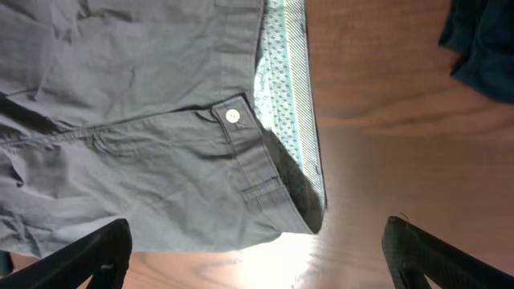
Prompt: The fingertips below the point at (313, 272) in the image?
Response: No.

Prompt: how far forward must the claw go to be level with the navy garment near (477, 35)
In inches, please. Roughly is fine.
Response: The navy garment near (477, 35): 6 in.

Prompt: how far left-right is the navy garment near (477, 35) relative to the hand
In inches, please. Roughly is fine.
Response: It comes to 7 in right.

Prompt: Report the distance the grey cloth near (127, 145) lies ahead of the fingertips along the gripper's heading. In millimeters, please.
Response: About 253 mm.

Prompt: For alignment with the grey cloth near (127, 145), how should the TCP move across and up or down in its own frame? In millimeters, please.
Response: The gripper should go 178 mm left and 81 mm down.

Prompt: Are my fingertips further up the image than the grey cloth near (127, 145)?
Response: No.

